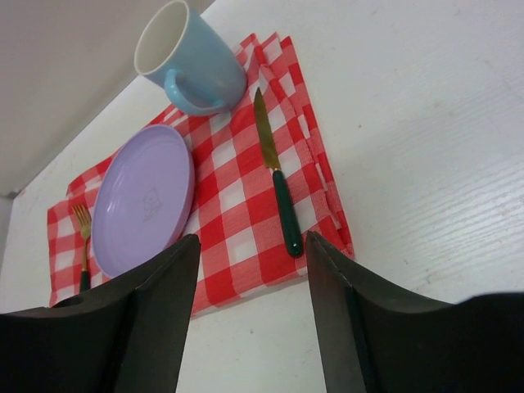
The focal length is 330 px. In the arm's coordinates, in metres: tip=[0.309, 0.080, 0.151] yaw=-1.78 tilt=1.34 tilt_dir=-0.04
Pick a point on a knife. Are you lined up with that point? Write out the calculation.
Knife: at (278, 184)
Where the gripper would land, going straight down: (360, 278)
Offset right in the picture ≈ -0.054 m
Offset up in the picture ≈ 0.084 m
Picture right, in the arm's axes = (cos(yaw), sin(yaw)) = (cos(-1.78), sin(-1.78)) = (-0.208, -0.978)
Picture up, in the arm's axes = (-sin(yaw), cos(yaw)) = (0.978, -0.208)
Move = offset right · picture right + offset up · picture up = -0.054 · (-0.208, -0.978) + 0.084 · (0.978, -0.208) = (0.093, 0.035) m
Target = tip + move = (0.309, 0.080) + (0.093, 0.035) = (0.402, 0.115) m
Distance to move = √(0.093² + 0.035²) = 0.099 m
Lined up (within 0.02 m)? 0.099 ≥ 0.02, so no
